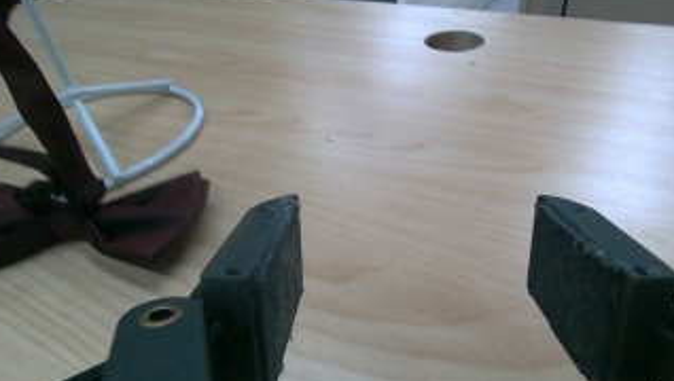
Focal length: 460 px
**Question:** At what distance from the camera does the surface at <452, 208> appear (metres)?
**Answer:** 0.214 m from the camera.

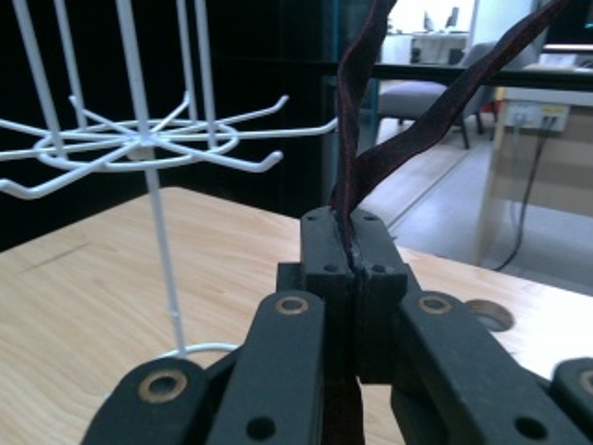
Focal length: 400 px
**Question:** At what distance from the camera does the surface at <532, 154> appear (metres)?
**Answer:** 1.280 m from the camera.

